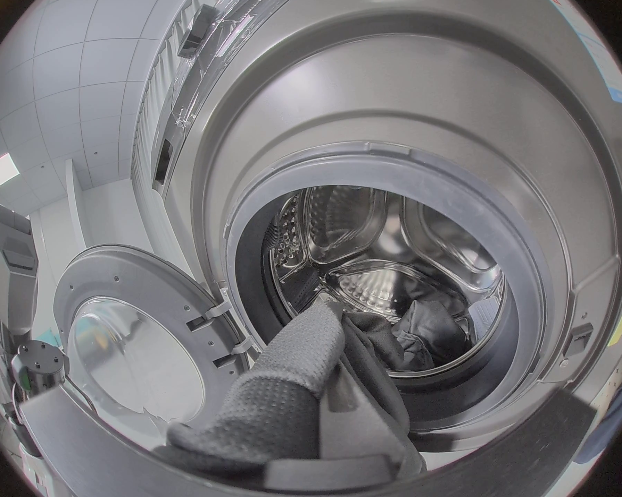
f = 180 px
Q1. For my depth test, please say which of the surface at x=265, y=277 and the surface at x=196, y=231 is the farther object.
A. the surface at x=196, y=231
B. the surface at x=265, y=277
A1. B. the surface at x=265, y=277

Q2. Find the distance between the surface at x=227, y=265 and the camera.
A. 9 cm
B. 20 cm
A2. B. 20 cm

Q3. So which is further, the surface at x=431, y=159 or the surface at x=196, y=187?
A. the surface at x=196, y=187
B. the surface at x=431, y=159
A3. A. the surface at x=196, y=187

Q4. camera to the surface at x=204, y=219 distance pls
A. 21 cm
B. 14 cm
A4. A. 21 cm

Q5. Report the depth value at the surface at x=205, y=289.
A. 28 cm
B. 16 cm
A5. A. 28 cm

